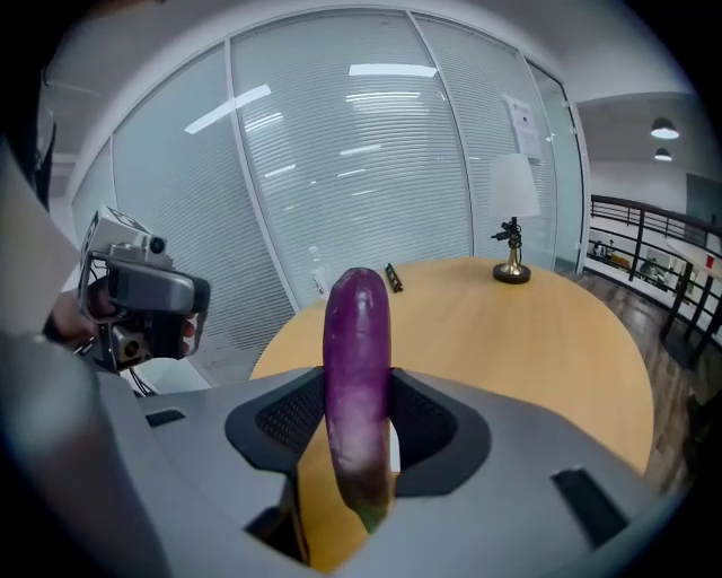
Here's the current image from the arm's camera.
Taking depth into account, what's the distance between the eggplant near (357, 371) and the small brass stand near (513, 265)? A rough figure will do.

632mm

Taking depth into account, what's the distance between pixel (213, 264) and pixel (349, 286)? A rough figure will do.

1034mm

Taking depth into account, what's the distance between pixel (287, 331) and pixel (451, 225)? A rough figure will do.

951mm

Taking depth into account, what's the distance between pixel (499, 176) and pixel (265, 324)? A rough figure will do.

1246mm

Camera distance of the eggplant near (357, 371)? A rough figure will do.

92mm

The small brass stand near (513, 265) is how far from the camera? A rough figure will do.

448mm

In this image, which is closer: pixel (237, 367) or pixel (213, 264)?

pixel (213, 264)

